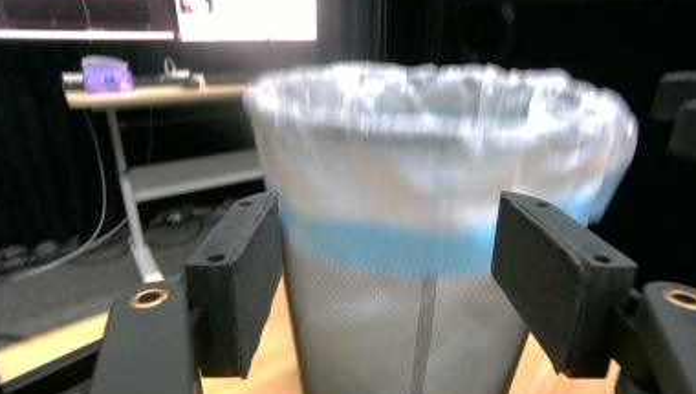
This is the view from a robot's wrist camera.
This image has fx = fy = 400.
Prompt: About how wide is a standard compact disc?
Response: A standard compact disc is about 12 centimetres across.

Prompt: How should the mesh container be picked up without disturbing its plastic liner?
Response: Grip it gently by the mesh sides below the liner and keep it upright.

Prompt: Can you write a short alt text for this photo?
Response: A mesh wastebasket with a plastic liner stands in front of a robot gripper, with a desk and screens in the background.

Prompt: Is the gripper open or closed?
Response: It is open.

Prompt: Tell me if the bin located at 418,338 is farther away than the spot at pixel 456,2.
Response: no

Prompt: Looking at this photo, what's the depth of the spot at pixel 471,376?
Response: approx. 26.6 centimetres

